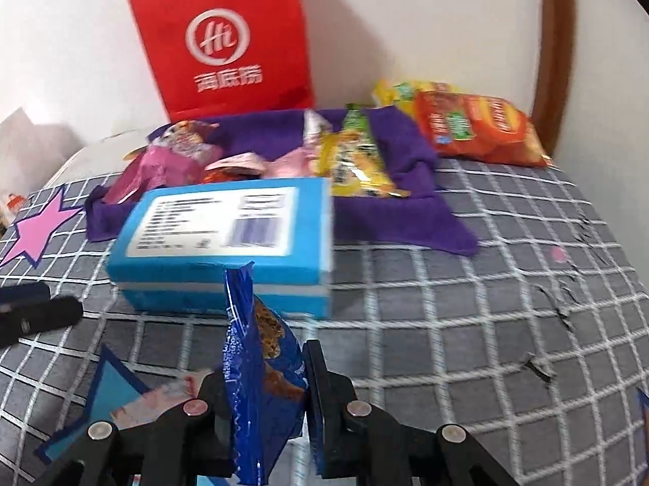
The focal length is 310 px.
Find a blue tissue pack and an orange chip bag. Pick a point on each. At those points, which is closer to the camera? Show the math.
Blue tissue pack: pixel (179, 239), depth ≈ 19.8 cm
Orange chip bag: pixel (486, 129), depth ≈ 29.6 cm
Depths: 19.8 < 29.6
Closer to the camera: blue tissue pack
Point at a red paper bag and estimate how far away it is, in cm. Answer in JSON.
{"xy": [221, 26], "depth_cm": 31.0}
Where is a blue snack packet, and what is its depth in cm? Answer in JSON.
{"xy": [264, 367], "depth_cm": 8.8}
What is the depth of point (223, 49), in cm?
33.8
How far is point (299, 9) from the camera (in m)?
0.291
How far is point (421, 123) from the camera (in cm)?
32.6
